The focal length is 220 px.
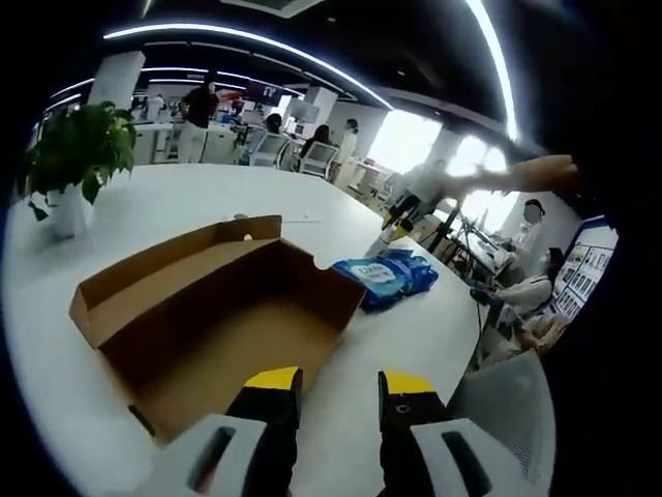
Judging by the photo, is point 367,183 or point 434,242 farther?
point 367,183

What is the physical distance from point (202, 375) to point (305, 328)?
165mm

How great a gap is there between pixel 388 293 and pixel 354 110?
5.646m

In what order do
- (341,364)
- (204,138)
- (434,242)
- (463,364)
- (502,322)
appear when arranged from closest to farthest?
1. (341,364)
2. (463,364)
3. (434,242)
4. (502,322)
5. (204,138)

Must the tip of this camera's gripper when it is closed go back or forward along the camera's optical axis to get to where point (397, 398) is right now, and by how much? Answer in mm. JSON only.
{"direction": "back", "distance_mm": 45}

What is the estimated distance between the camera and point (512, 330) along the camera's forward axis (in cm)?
126.6

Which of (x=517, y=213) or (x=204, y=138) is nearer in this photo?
(x=204, y=138)

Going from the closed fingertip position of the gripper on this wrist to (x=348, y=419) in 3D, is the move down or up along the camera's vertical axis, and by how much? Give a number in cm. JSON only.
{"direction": "down", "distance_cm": 13.3}

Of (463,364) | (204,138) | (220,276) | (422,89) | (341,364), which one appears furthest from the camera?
(422,89)

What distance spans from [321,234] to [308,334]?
351mm

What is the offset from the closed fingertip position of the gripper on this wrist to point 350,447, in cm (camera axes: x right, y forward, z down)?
(1.4, 6.5, 15.5)

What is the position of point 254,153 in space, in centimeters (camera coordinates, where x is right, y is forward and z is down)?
(-98.6, 212.5, -133.1)

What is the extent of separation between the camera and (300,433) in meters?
0.187

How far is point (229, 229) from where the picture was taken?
1.204ft

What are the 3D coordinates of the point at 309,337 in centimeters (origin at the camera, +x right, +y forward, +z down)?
(-4.4, 30.3, 9.8)

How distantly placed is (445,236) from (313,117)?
3.307m

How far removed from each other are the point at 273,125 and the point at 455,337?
257.2 centimetres

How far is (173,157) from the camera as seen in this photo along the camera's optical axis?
1.819m

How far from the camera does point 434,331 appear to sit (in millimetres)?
434

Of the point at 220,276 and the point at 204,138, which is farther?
the point at 204,138

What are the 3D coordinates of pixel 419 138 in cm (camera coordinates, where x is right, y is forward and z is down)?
(166.5, 378.1, -276.0)

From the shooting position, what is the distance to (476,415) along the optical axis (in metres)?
0.237

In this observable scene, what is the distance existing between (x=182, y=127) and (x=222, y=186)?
7.053ft

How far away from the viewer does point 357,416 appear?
227 mm

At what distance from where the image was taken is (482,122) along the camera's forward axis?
254.4 centimetres

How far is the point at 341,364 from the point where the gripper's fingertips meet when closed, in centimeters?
18.4

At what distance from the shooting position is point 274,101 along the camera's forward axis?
91.46 inches
